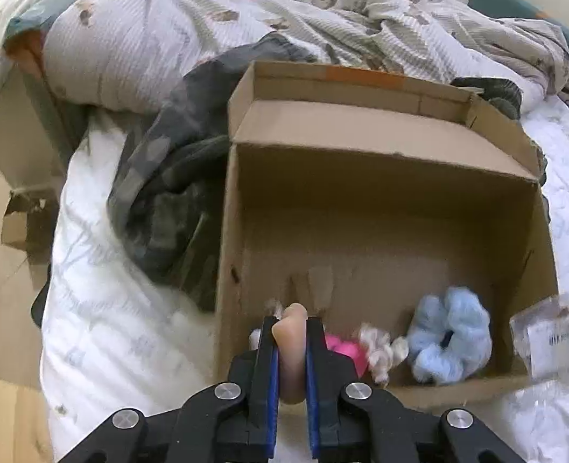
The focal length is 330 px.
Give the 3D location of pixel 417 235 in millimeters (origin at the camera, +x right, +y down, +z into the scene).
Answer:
(140, 4, 331)

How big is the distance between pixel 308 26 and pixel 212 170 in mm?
384

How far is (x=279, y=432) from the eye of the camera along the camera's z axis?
0.790ft

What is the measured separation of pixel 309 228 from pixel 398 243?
3.68 inches

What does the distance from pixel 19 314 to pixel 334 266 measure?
950 millimetres

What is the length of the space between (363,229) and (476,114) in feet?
0.75

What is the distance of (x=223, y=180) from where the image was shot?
34.2cm

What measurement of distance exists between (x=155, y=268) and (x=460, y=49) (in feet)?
1.95

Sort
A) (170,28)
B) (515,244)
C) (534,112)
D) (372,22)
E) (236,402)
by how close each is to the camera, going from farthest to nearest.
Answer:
(534,112) > (372,22) > (170,28) > (515,244) > (236,402)

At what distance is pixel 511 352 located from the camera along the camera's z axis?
0.860 ft

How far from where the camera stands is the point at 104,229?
34.1 centimetres

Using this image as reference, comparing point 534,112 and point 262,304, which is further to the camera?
point 534,112

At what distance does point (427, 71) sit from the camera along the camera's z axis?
427mm

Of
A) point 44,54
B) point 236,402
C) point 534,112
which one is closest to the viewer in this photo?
point 236,402

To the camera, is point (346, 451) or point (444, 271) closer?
point (346, 451)

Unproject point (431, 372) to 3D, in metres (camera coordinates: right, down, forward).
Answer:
(0.126, 0.120, 0.246)

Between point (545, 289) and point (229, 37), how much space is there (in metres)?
0.51

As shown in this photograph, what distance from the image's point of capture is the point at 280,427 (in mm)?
243

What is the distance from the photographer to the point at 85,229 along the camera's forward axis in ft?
1.13

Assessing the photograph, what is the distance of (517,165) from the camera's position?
0.27 metres

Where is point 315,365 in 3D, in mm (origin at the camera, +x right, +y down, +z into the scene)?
(9, 39, 90)

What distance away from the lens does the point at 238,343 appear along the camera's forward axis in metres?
0.27

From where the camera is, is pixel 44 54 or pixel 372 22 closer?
pixel 44 54
